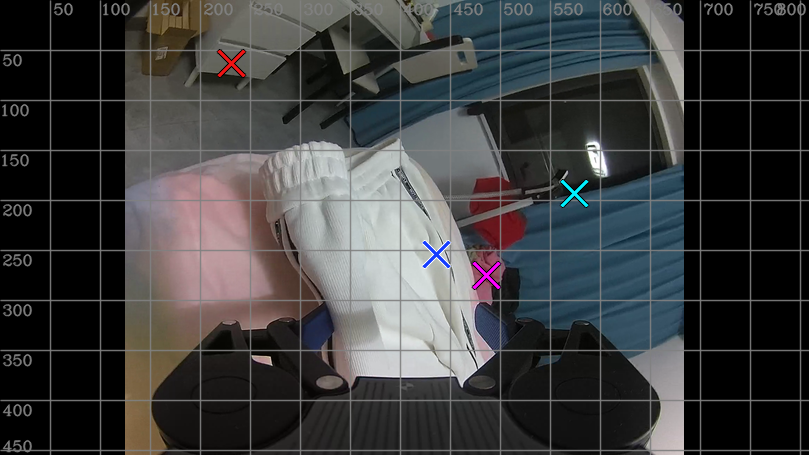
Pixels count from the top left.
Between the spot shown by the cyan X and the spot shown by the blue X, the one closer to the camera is the spot shown by the blue X.
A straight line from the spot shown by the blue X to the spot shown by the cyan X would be 1.65 metres long.
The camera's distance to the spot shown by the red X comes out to 0.62 metres.
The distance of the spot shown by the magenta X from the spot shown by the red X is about 1.69 metres.
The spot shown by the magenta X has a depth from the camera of 1.54 metres.
